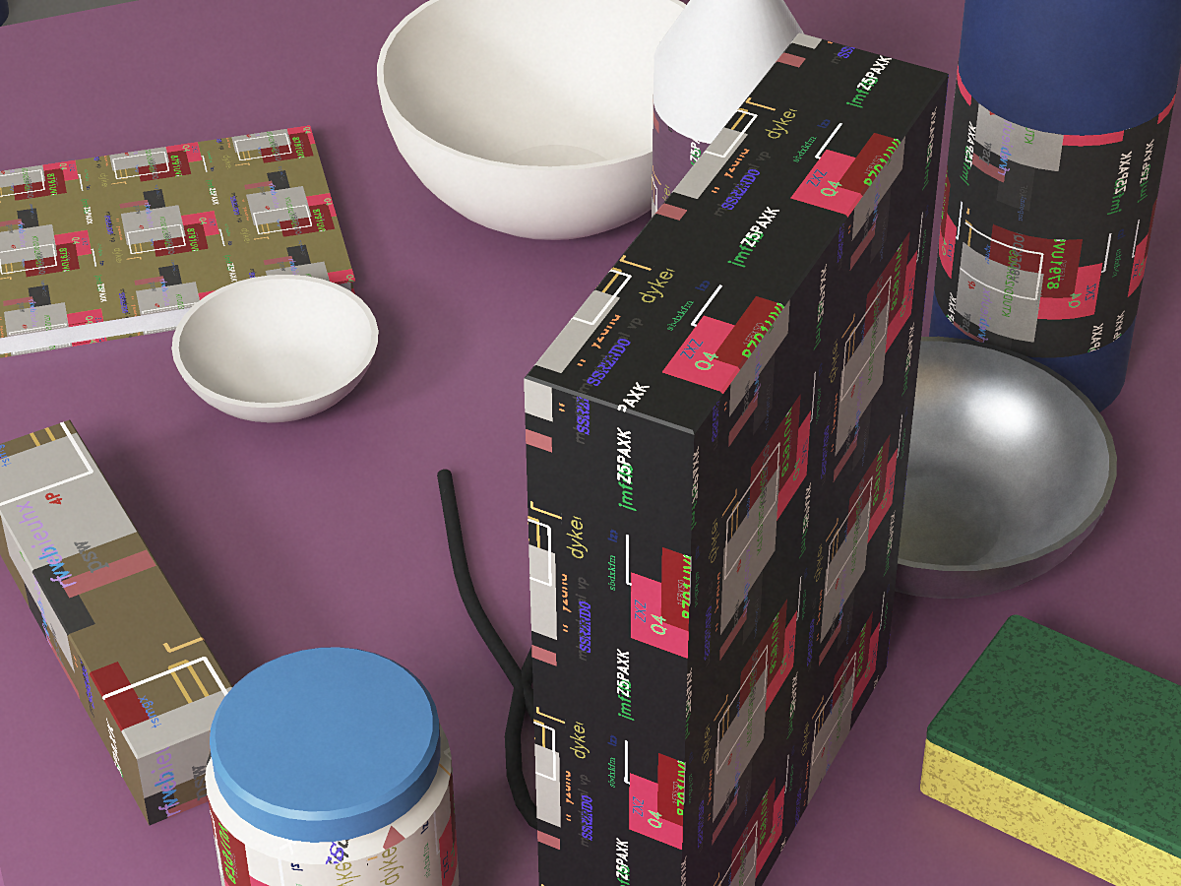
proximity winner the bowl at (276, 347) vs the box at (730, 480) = The box.
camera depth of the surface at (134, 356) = 117.0 centimeters.
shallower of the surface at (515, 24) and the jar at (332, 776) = The jar at (332, 776).
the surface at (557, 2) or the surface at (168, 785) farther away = The surface at (557, 2).
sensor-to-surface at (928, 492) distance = 109.7 centimeters.
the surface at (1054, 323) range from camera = 109.2 centimeters.
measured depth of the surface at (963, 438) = 111.1 centimeters.
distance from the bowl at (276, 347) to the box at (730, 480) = 45.2 centimeters.
